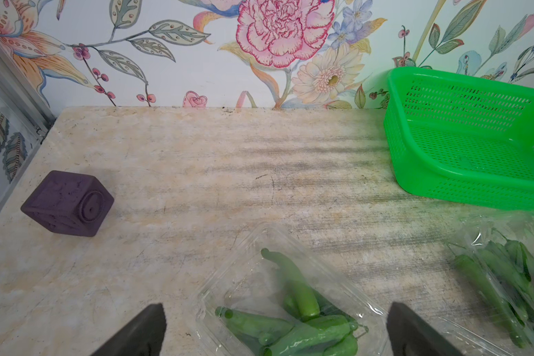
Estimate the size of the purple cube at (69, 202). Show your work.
True size ~ 8.4 cm
Edges: (50, 231), (89, 175)
Size in the image = sqrt((89 - 50)**2 + (231 - 175)**2) = 68 px
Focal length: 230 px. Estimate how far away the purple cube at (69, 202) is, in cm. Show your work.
Distance from the camera = focal length * true size / size in the image = 230 * 8.4 / 68 = 28.4 cm
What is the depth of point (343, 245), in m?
0.333
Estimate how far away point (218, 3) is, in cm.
34.6
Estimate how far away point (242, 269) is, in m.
0.299
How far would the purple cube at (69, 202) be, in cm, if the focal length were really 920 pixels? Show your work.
Distance from the camera = focal length * true size / size in the image = 920 * 8.4 / 68 = 113.6 cm
